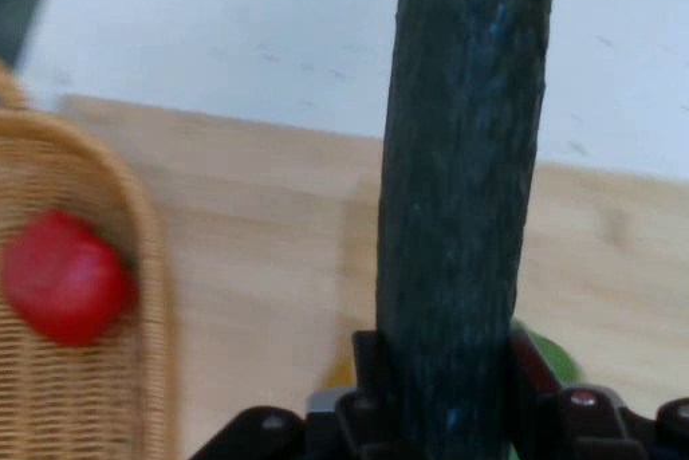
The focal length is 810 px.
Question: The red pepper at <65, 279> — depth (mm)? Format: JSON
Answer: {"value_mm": 444}

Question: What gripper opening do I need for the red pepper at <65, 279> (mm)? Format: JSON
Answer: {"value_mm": 75}

